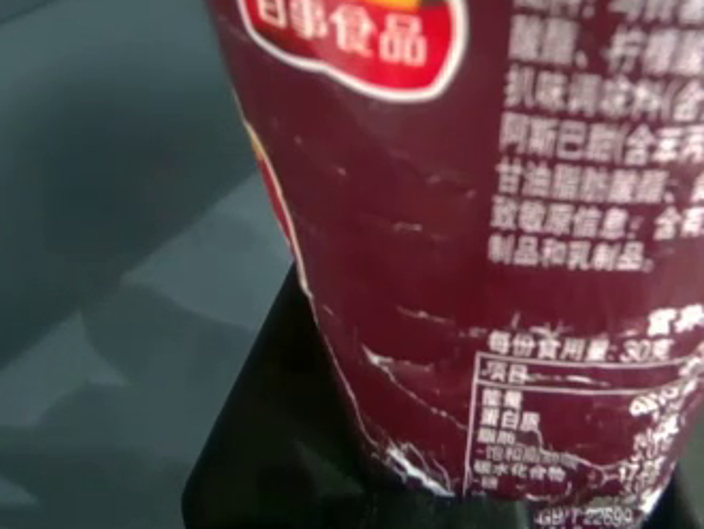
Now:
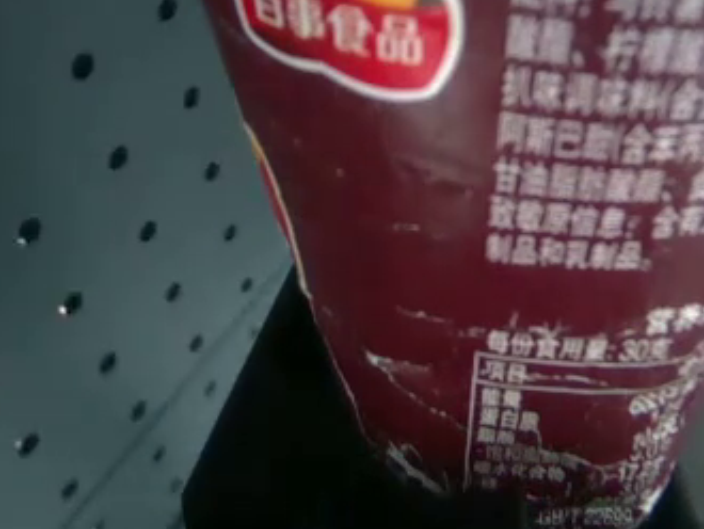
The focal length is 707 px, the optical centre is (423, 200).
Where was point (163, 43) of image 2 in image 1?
out of view
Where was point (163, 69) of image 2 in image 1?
out of view
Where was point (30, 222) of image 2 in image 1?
out of view
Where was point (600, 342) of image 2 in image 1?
on the gripper
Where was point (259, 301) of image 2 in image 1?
out of view
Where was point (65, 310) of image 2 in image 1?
out of view
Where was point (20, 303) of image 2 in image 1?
out of view
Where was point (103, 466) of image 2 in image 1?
out of view
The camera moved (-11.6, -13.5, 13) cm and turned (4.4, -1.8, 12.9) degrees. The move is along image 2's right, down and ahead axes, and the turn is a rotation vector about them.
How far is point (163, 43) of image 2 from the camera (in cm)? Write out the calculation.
Same point in image 1: out of view, so can't triangulate
Depth by eye ~ 16.2 cm
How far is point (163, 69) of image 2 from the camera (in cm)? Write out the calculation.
Same point in image 1: out of view, so can't triangulate
Depth by eye ~ 16.4 cm
